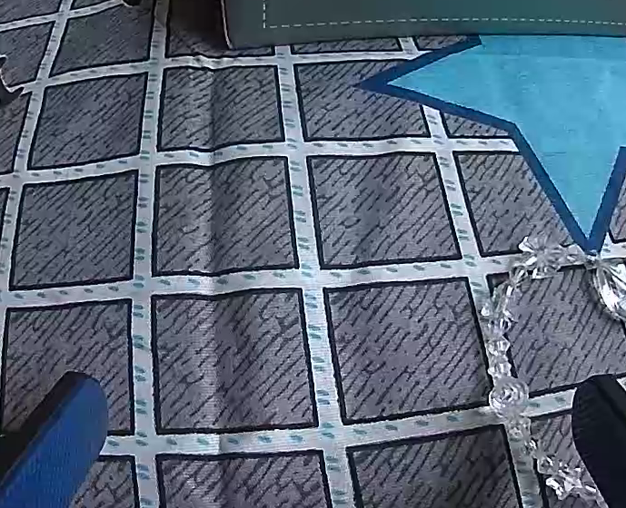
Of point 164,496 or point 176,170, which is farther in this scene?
point 176,170

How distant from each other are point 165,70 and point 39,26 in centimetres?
6.7

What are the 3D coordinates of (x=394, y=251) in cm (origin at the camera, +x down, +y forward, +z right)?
(0.0, 14.4, 2.1)

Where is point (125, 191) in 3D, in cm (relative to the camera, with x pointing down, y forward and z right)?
(-1.7, 15.1, -5.3)

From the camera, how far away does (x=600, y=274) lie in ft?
0.466

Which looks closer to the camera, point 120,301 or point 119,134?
point 120,301

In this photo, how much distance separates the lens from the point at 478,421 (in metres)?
0.125

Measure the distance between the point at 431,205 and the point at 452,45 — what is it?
71mm

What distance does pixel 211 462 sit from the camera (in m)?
0.119

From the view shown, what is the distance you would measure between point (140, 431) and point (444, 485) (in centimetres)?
7.0

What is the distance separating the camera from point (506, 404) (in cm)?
12.4

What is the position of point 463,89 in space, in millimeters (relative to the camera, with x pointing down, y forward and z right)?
(-53, 172, 49)

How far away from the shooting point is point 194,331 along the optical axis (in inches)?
5.19

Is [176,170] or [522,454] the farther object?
[176,170]

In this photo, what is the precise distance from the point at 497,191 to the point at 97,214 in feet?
0.371

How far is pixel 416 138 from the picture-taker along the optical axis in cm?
16.1

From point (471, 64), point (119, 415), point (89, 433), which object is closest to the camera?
point (89, 433)

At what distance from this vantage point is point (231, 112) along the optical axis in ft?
0.533

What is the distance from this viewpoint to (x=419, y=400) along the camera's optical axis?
0.126m

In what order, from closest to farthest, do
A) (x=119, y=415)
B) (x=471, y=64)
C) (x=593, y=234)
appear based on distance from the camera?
(x=119, y=415)
(x=593, y=234)
(x=471, y=64)

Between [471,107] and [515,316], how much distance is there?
0.232ft

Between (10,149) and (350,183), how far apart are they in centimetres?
10.8

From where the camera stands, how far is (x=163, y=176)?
151mm
